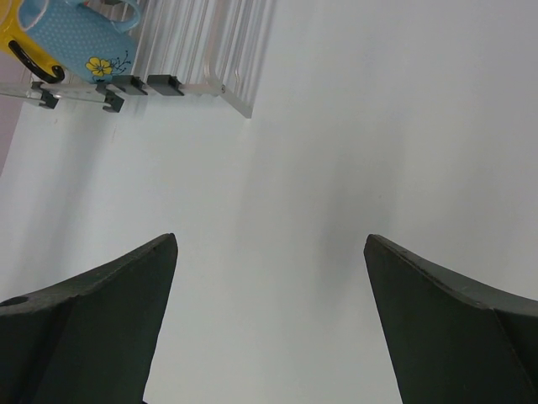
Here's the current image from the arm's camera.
Which side should I shove the light blue cup from, left or right, so it slides out of the frame across the more distant side edge?
left

To move the light blue cup toward the middle of the image, do I slide it left or right?
right

